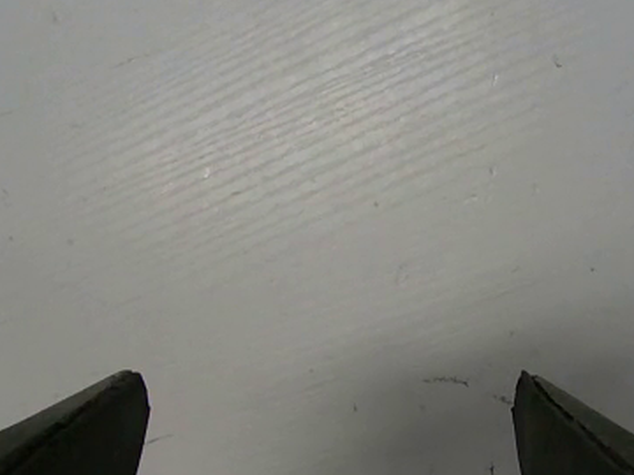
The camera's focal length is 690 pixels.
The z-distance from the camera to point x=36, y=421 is 112 mm.
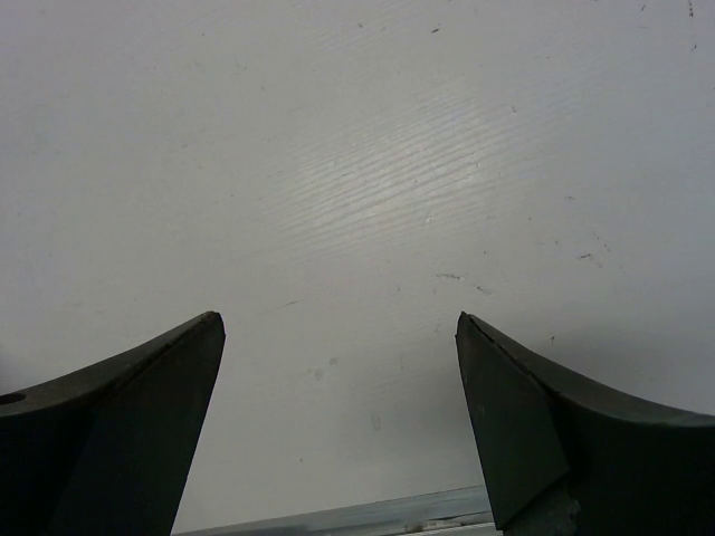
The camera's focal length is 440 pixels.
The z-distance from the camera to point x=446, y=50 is 283 mm.
